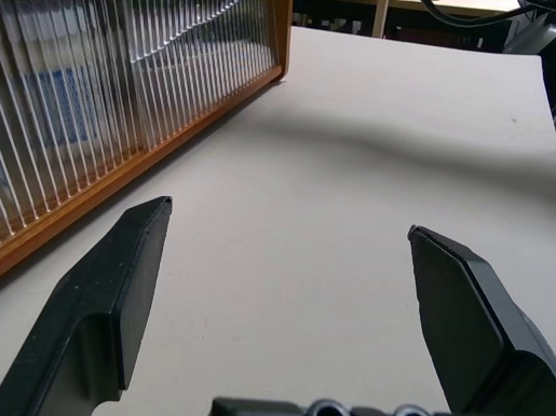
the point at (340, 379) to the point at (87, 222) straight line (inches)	7.3
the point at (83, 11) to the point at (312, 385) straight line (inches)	8.9
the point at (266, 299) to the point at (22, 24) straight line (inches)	7.3
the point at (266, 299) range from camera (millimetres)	233
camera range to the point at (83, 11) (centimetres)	22.4
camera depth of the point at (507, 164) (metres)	0.360
